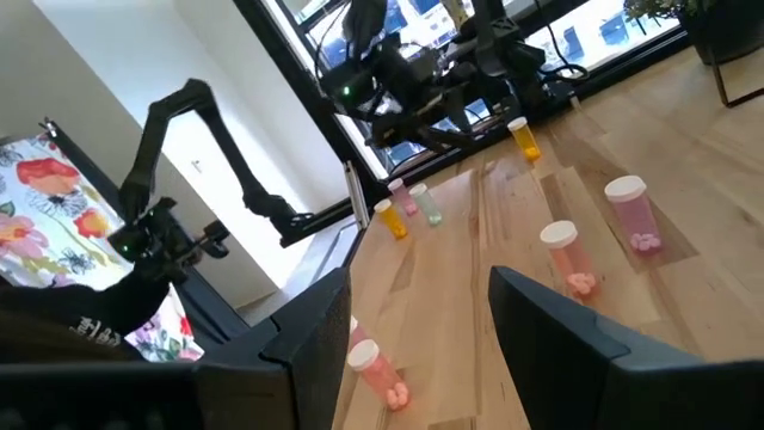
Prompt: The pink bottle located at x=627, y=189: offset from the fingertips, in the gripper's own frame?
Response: Right by 6.7 inches; down by 1.2 inches; forward by 7.4 inches

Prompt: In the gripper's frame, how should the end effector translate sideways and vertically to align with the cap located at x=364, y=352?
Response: Left by 1.2 inches; down by 6.2 inches

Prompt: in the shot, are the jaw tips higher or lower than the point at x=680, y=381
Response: Higher

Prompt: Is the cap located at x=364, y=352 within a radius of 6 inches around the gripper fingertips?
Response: No

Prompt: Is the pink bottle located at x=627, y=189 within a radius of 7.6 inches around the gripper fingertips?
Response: No

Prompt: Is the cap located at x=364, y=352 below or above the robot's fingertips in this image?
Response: Below

